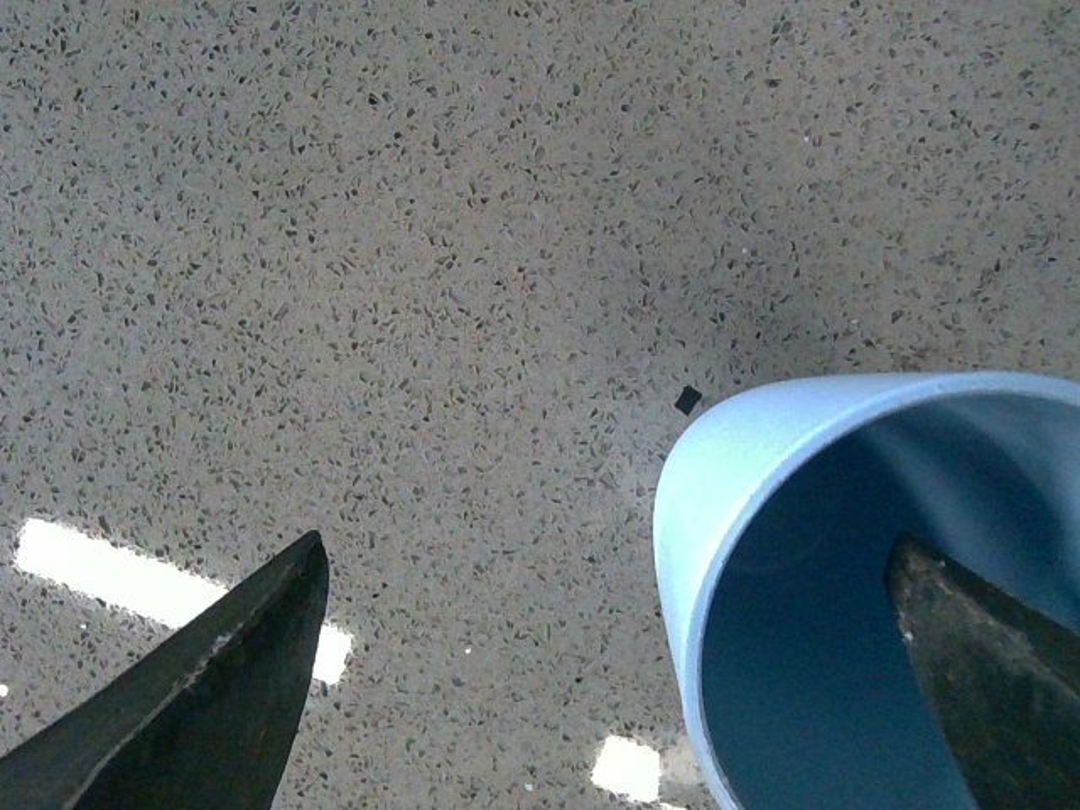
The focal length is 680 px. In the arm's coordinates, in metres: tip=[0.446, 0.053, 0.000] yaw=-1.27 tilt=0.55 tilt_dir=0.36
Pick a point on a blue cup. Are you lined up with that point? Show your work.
Blue cup: at (804, 448)
Where the gripper would land: (576, 498)
Offset right in the picture ≈ 0.024 m
Offset up in the picture ≈ 0.018 m
Picture right, in the arm's axes = (cos(yaw), sin(yaw)) = (cos(-1.27), sin(-1.27)) = (0.296, -0.955)
Picture up, in the arm's axes = (-sin(yaw), cos(yaw)) = (0.955, 0.296)
Move = offset right × picture right + offset up × picture up = 0.024 × (0.296, -0.955) + 0.018 × (0.955, 0.296) = (0.024, -0.018) m
Goal = tip + move = (0.446, 0.053) + (0.024, -0.018) = (0.470, 0.035) m
Length of the move = √(0.024² + (-0.018)²) = 0.030 m
Lined up (within 0.02 m)? 0.030 ≥ 0.02, so no
